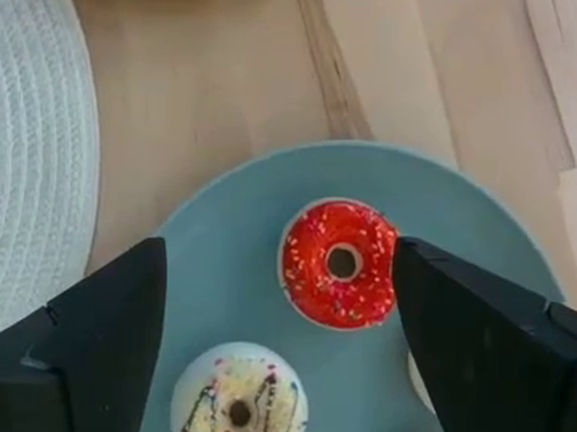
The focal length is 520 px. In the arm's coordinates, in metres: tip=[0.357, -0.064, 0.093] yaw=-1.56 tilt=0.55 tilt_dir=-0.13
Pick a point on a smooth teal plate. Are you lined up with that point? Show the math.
Smooth teal plate: at (230, 252)
Where the gripper would land: (247, 272)
Error right in the picture ≈ -0.007 m
Error up in the picture ≈ 0.008 m
Picture right, in the arm's axes = (cos(yaw), sin(yaw)) = (cos(-1.56), sin(-1.56)) = (0.011, -1.000)
Picture up, in the arm's axes = (-sin(yaw), cos(yaw)) = (1.000, 0.011)
Move = error right × picture right + error up × picture up = -0.007 × (0.011, -1.000) + 0.008 × (1.000, 0.011) = (0.008, 0.007) m
New position = tip + move = (0.357, -0.064) + (0.008, 0.007) = (0.365, -0.057) m
Distance to move = √(0.008² + 0.007²) = 0.011 m
Lined up (within 0.02 m)? 0.011 < 0.02, so yes
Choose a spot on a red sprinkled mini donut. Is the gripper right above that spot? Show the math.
Red sprinkled mini donut: at (341, 264)
Where the gripper would land: (247, 272)
Error right in the picture ≈ 0.034 m
Error up in the picture ≈ 0.004 m
Picture right, in the arm's axes = (cos(yaw), sin(yaw)) = (cos(-1.56), sin(-1.56)) = (0.011, -1.000)
Picture up, in the arm's axes = (-sin(yaw), cos(yaw)) = (1.000, 0.011)
Move = error right × picture right + error up × picture up = 0.034 × (0.011, -1.000) + 0.004 × (1.000, 0.011) = (0.004, -0.034) m
New position = tip + move = (0.357, -0.064) + (0.004, -0.034) = (0.361, -0.098) m
Distance to move = √(0.004² + (-0.034)²) = 0.034 m
Lined up (within 0.02 m)? 0.034 ≥ 0.02, so no
